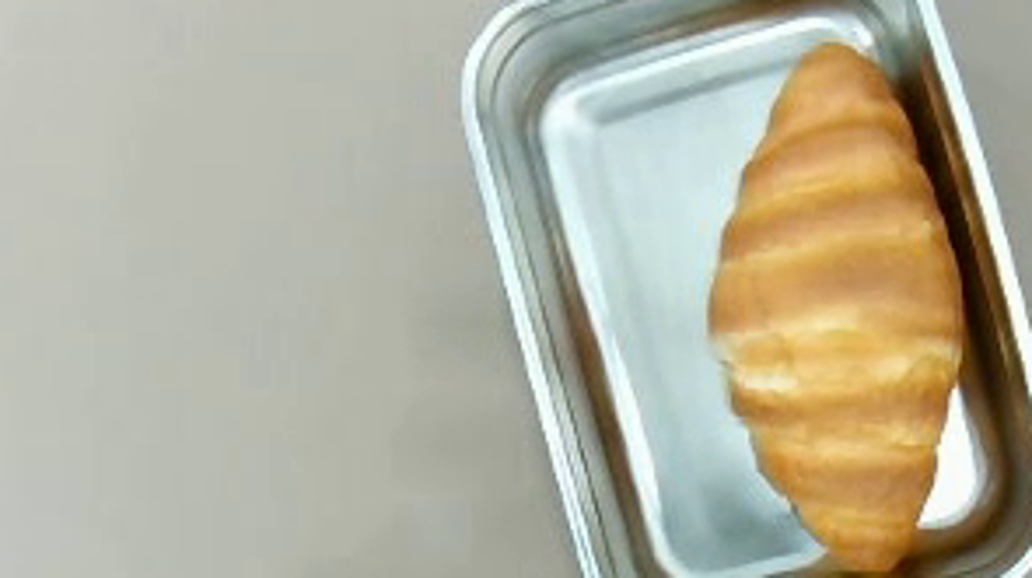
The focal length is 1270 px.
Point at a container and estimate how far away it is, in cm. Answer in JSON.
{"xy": [617, 92], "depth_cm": 37.2}
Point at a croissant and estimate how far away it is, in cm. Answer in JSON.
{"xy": [837, 303], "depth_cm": 32.3}
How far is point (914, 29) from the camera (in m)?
0.32
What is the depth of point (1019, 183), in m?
0.35
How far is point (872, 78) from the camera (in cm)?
33.4
